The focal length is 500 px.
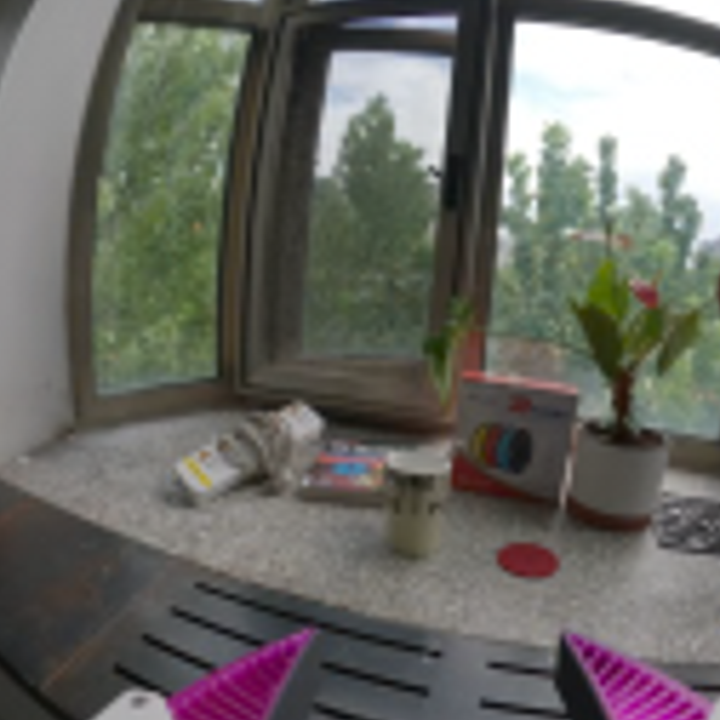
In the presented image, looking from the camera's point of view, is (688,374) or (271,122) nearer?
(688,374)

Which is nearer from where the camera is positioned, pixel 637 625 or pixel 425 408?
pixel 637 625

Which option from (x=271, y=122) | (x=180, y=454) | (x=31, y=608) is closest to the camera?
(x=31, y=608)

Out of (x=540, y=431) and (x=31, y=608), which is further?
(x=540, y=431)

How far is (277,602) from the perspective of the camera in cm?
54.1

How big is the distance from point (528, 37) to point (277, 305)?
96.1 centimetres

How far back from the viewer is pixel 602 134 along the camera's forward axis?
996 millimetres

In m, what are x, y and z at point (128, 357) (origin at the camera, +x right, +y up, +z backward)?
(-0.609, 0.031, -1.214)

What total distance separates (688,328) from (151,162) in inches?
50.08

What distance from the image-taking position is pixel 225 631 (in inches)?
19.46

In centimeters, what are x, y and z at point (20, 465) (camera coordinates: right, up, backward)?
(-77.5, -18.5, -90.1)

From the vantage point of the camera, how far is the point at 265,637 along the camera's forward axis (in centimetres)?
48.0

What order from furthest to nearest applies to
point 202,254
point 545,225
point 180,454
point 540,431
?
point 202,254
point 545,225
point 180,454
point 540,431

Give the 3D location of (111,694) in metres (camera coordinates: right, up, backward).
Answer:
(-0.269, -0.309, -0.367)

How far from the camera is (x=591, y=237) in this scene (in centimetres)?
104.9

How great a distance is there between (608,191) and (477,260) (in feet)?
1.171

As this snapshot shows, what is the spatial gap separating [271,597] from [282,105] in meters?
1.169

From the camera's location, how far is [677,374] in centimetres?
102.3

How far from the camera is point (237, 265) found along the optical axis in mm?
1258

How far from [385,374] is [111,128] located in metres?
0.977

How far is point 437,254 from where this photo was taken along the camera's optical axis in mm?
1065

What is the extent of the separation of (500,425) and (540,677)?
1.573 ft

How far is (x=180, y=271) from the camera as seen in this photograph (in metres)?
1.265
